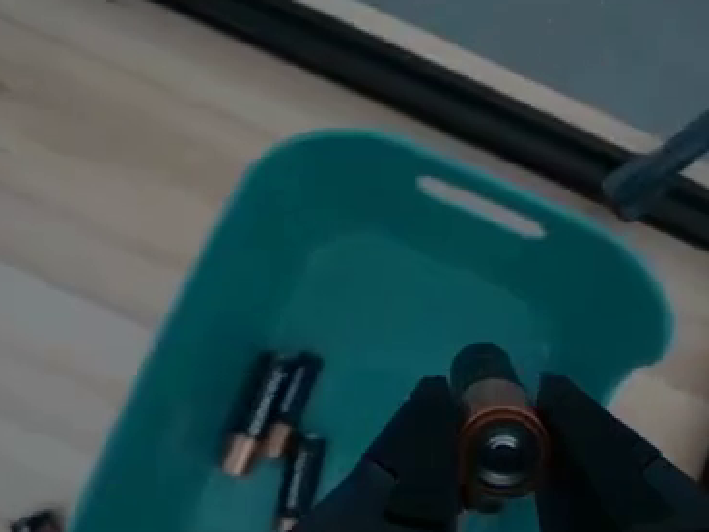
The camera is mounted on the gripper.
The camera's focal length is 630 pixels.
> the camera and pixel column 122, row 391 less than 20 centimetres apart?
no
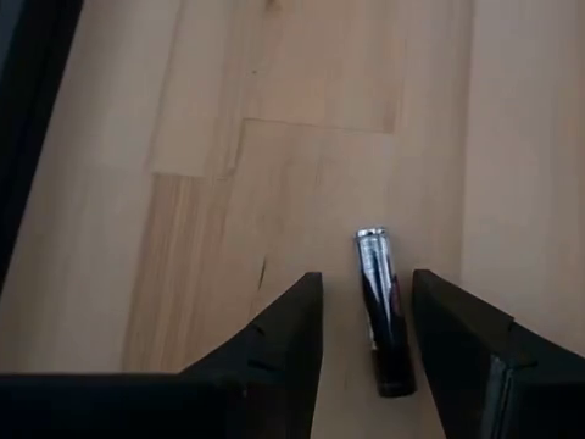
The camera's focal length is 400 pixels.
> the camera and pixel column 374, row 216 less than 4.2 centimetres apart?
no
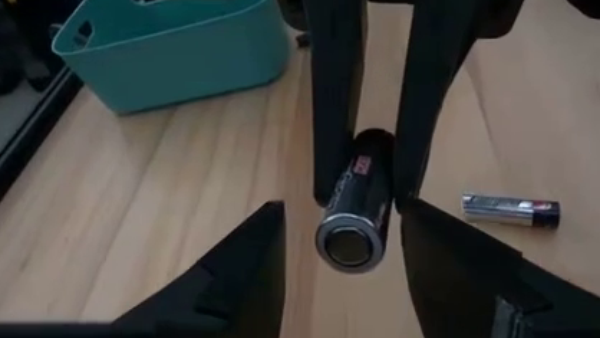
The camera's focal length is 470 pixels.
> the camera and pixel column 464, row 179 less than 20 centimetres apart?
no
